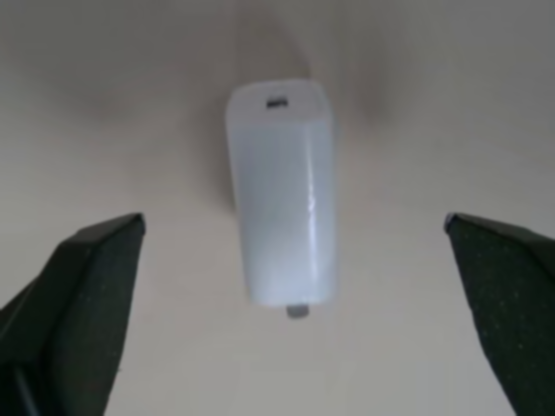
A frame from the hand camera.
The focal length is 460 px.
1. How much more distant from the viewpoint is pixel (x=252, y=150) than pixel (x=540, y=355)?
0.9 inches
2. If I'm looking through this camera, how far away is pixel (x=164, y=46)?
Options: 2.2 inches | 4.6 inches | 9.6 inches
4.6 inches
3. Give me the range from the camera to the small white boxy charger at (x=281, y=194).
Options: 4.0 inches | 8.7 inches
4.0 inches
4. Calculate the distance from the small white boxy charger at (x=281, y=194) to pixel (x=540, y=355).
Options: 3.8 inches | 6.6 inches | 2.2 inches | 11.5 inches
2.2 inches
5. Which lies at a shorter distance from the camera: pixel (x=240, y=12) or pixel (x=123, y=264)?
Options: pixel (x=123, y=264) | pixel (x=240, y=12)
pixel (x=123, y=264)
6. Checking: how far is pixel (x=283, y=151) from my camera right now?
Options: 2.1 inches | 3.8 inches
3.8 inches
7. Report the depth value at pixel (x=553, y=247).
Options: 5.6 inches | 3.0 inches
3.0 inches
